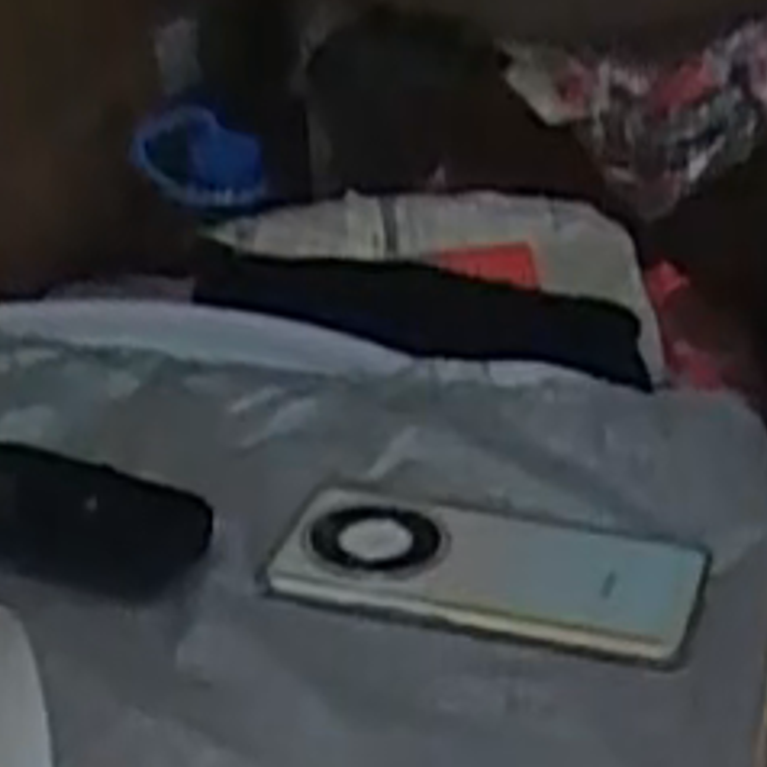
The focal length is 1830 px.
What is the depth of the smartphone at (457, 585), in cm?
72.9
